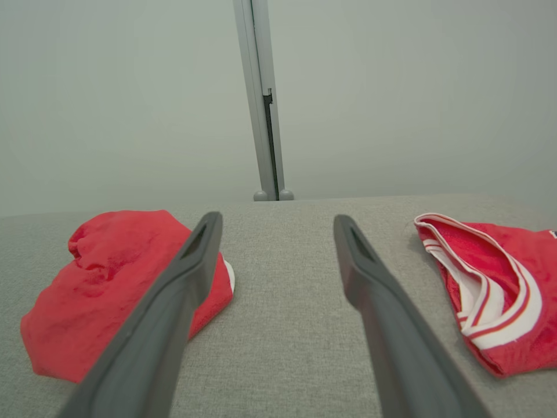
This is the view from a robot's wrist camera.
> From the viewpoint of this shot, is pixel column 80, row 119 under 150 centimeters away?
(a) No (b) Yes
(b)
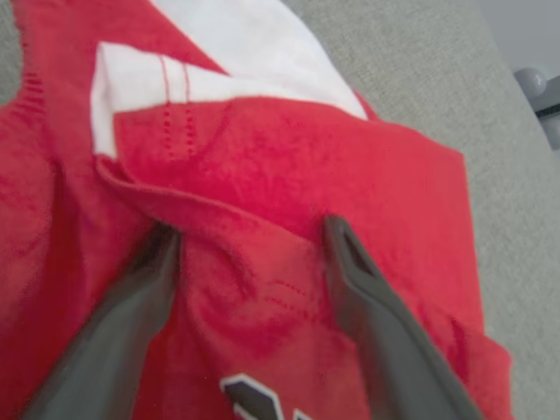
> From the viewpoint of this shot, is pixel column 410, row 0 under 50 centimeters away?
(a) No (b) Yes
(b)
